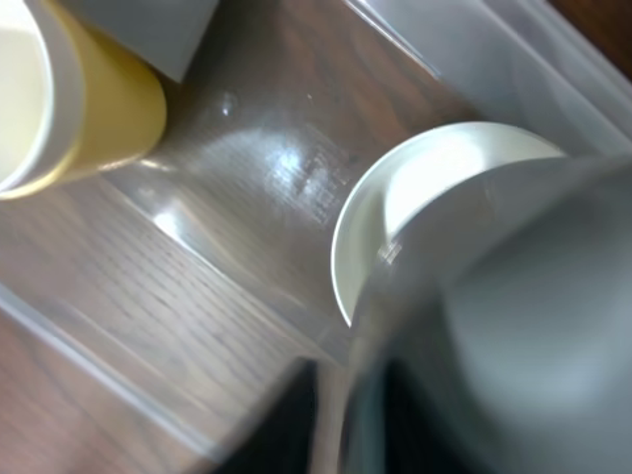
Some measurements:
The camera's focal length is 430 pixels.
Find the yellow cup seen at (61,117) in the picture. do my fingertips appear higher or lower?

lower

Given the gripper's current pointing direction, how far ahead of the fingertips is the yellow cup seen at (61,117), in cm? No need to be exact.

6cm

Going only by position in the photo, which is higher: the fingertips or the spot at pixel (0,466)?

the fingertips

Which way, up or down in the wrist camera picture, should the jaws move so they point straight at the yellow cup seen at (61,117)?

up

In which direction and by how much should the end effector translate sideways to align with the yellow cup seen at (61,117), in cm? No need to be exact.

9cm to the left

